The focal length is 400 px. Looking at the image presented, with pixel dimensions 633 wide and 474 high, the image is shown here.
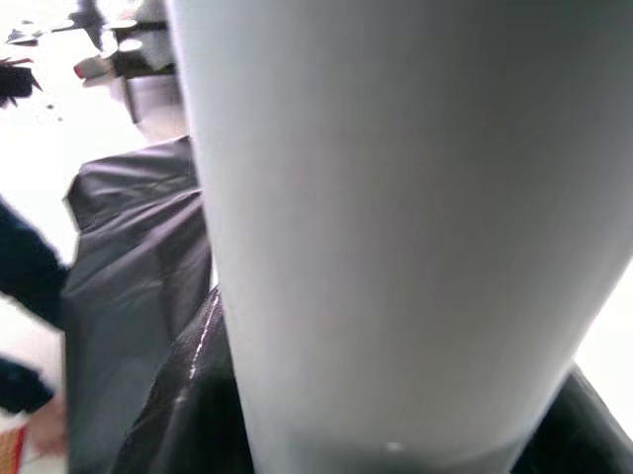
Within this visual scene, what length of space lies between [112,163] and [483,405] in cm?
56.3

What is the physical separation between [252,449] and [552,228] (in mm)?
55

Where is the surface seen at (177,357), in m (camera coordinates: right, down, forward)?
(-0.023, 0.021, 0.065)

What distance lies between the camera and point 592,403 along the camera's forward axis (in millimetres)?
61

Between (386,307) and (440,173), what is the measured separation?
0.018 meters

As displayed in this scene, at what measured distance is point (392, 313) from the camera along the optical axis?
5.0 centimetres

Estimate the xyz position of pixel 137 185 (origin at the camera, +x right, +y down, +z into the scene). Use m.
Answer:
(-0.222, -0.059, 0.490)

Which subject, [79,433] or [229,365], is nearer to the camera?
[229,365]

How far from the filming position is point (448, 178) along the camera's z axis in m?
0.042

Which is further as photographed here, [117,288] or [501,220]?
[117,288]

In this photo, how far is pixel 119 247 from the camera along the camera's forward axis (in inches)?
15.79

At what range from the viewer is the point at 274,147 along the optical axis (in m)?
0.046

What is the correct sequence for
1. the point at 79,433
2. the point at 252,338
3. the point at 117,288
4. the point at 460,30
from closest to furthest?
the point at 460,30, the point at 252,338, the point at 79,433, the point at 117,288

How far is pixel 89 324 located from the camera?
1.059 ft

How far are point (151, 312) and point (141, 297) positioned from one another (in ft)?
0.069

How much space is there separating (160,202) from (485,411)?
45.9cm

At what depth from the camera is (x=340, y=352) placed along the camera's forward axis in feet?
0.176

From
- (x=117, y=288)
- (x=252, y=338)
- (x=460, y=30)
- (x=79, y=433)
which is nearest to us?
(x=460, y=30)

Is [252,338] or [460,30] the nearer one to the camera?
[460,30]

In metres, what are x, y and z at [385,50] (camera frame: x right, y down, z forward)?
(0.007, -0.018, 0.039)

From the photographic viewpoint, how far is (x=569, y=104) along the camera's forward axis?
4.0 centimetres

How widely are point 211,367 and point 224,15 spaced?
0.164 ft

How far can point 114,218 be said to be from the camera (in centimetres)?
44.0
